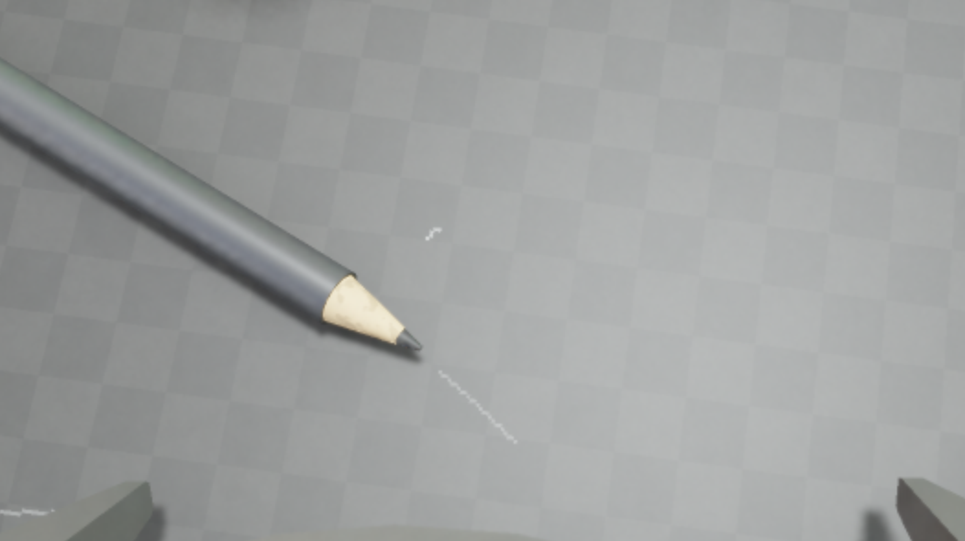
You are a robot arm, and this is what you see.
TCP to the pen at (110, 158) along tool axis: 2.4 cm
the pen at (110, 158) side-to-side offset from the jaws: 5.7 cm to the left
